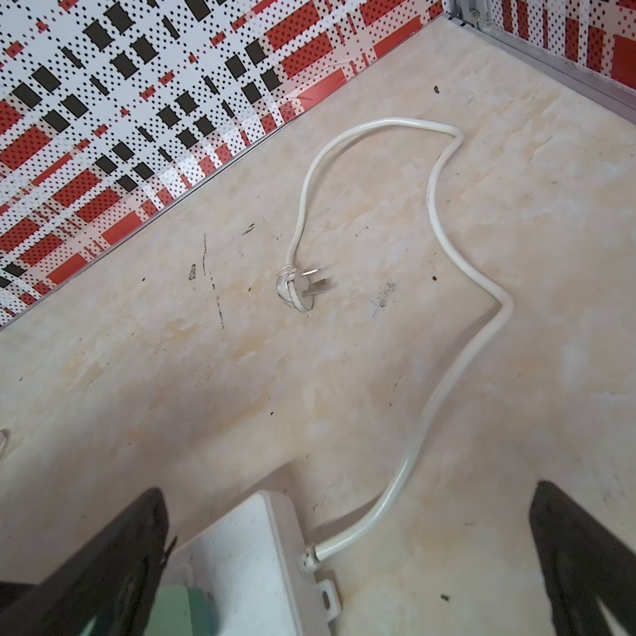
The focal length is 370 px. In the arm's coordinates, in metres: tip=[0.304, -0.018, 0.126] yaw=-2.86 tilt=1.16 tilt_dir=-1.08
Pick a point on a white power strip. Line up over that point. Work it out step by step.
White power strip: at (240, 559)
Spot straight below the gripper: (443, 556)
Offset right in the image ≈ -0.098 m
Offset up in the image ≈ -0.002 m
Image right, in the arm's axes = (cos(yaw), sin(yaw)) = (cos(-2.86), sin(-2.86)) = (-0.961, -0.278)
Image up, in the arm's axes = (-sin(yaw), cos(yaw)) = (0.278, -0.961)
Move = offset right × image right + offset up × image up = -0.098 × (-0.961, -0.278) + (-0.002) × (0.278, -0.961) = (0.094, 0.029) m
New position = tip + move = (0.304, -0.018) + (0.094, 0.029) = (0.398, 0.011) m
Distance to move = √(0.094² + 0.029²) = 0.098 m
Lined up before the move (within 0.02 m)? 0.098 ≥ 0.02, so no
